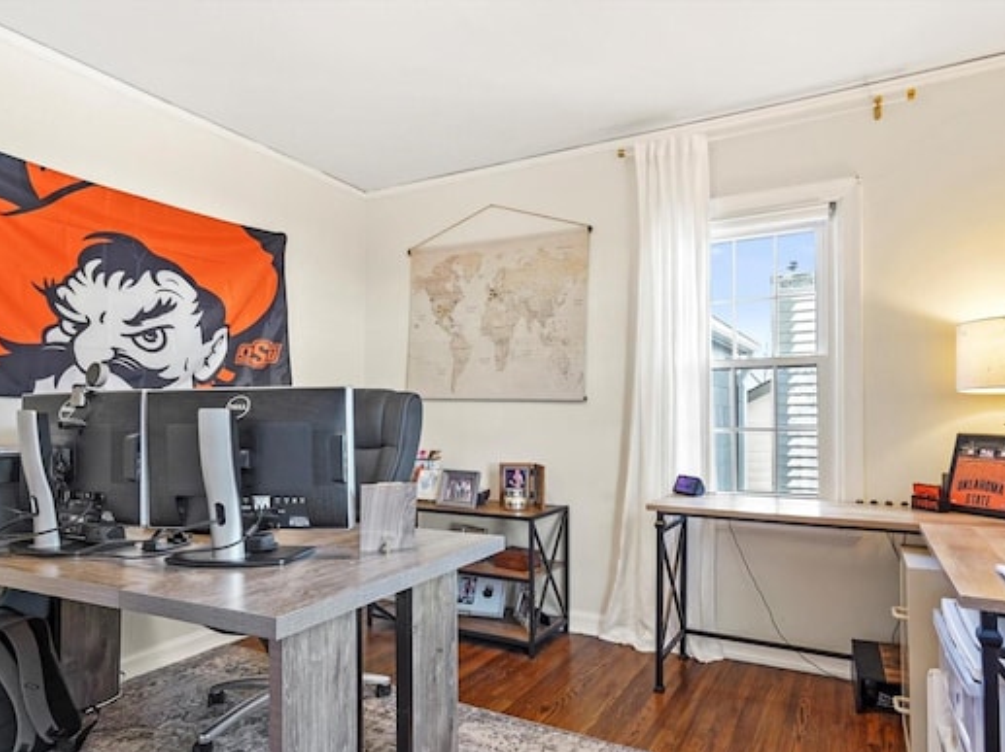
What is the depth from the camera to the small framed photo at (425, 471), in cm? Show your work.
Opposite edges: (431, 449), (422, 500)
True span across the line of sight ≈ 29.4 cm
Apparent span = sqrt((431 - 422)^2 + (500 - 449)^2) = 52 px
Focal length ≈ 600 px
Depth = focal length * true span / apparent span = 600 * 29.4 / 52 = 339.2 cm
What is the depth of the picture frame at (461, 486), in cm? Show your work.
Opposite edges: (437, 488), (480, 488)
True span across the line of sight ≈ 22.9 cm
Apparent span = 480 - 437 = 43 px
Depth = focal length * true span / apparent span = 600 * 22.9 / 43 = 319.5 cm
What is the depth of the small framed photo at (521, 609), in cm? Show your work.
Opposite edges: (523, 583), (521, 627)
True span across the line of sight ≈ 23.3 cm
Apparent span = sqrt((523 - 521)^2 + (627 - 583)^2) = 44 px
Depth = focal length * true span / apparent span = 600 * 23.3 / 44 = 317.7 cm
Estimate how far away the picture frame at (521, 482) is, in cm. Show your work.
Opposite edges: (498, 485), (545, 485)
True span across the line of sight ≈ 25.0 cm
Apparent span = 545 - 498 = 47 px
Depth = focal length * true span / apparent span = 600 * 25.0 / 47 = 319.1 cm
